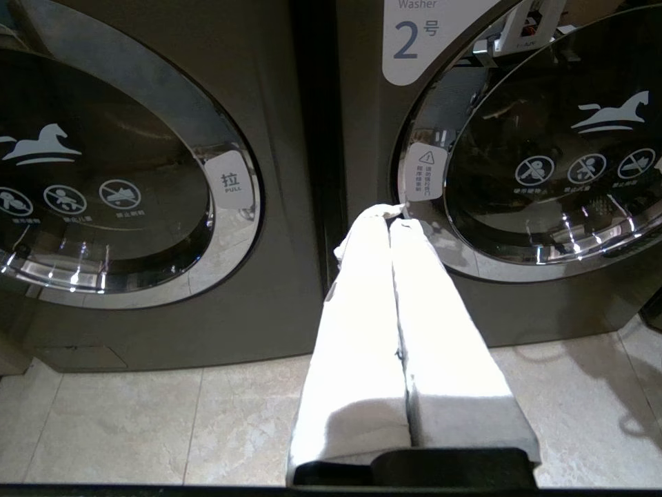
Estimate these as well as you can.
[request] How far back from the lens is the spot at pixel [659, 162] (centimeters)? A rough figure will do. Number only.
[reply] 64
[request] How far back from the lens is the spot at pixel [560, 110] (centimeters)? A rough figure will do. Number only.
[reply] 56
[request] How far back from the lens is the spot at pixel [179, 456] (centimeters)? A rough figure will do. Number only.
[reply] 96
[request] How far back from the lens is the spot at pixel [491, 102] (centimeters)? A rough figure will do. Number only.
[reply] 54
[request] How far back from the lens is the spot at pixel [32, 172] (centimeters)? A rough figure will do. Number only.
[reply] 60
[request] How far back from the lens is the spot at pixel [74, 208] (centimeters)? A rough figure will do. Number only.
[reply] 65
